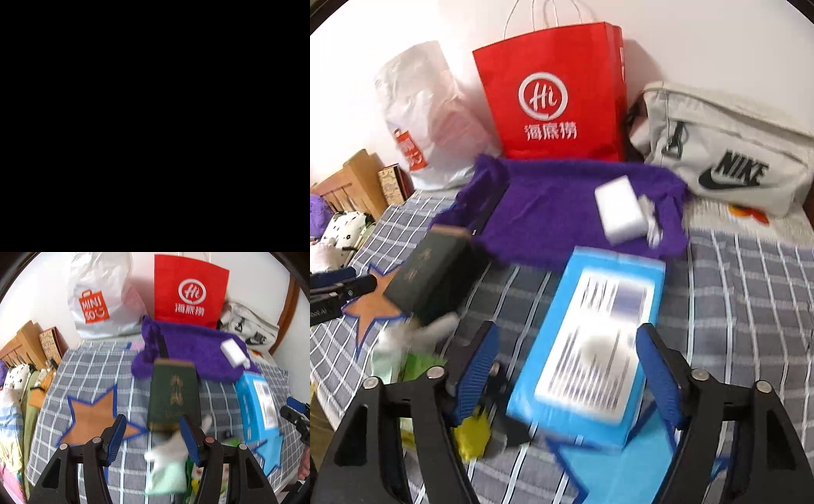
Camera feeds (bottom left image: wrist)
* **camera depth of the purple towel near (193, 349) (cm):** 32.4
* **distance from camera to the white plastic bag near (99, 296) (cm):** 20.9
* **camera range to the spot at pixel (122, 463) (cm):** 16.8
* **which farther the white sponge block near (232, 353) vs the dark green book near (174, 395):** white sponge block
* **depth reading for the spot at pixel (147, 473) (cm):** 15.9
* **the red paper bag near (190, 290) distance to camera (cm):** 25.6
